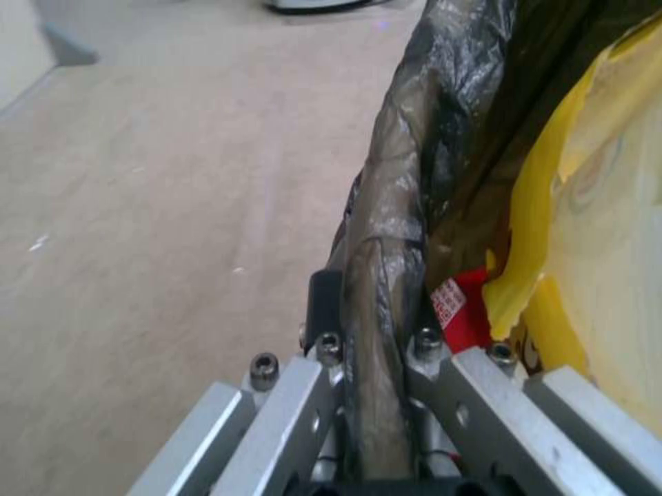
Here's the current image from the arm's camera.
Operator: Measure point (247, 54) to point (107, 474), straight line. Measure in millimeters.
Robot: I get 984 millimeters.
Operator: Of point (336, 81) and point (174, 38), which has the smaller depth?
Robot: Going with point (336, 81).
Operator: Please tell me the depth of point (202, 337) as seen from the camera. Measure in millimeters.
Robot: Somewhere near 500 millimeters.
